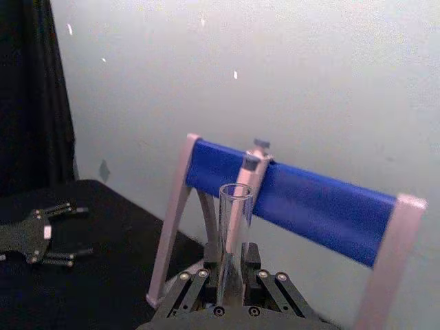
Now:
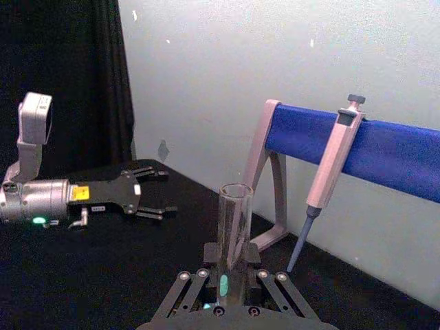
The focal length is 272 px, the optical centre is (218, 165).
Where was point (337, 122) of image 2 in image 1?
[243, 166]
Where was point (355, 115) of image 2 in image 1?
[259, 161]
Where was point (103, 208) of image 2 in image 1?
[3, 257]
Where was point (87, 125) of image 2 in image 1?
[20, 144]
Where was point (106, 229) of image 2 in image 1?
[24, 269]
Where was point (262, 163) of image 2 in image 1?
[185, 196]
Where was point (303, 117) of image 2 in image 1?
[220, 154]
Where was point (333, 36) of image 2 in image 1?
[254, 69]
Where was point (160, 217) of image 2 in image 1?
[71, 263]
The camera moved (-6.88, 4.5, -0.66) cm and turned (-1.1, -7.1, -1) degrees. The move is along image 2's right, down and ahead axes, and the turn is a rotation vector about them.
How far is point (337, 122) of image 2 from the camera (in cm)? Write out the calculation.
Match in image 1: (243, 166)
Lens distortion: small
Corrected for the turn = (243, 166) rotated by (1.1, 7.1, 1) degrees = (278, 161)
Shift in x = 278 - 337 = -59 px
Pixels from centre = 278 - 218 = 60 px
Depth = (focal length * move right - pixels from centre * move ahead) / shift = (272 * (-6.88) - 60 * (-0.66)) / (-59) = (-1871.36 - (-39.6)) / (-59) = -1831.76 / (-59) = 31.0 cm
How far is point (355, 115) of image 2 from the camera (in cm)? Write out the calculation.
Match in image 1: (259, 161)
Lens distortion: small
Corrected for the turn = (259, 161) rotated by (1.1, 7.1, 1) degrees = (294, 157)
Shift in x = 294 - 355 = -61 px
Pixels from centre = 294 - 218 = 76 px
Depth = (focal length * move right - pixels from centre * move ahead) / shift = (272 * (-6.88) - 76 * (-0.66)) / (-61) = (-1871.36 - (-50.16)) / (-61) = -1821.2 / (-61) = 29.9 cm
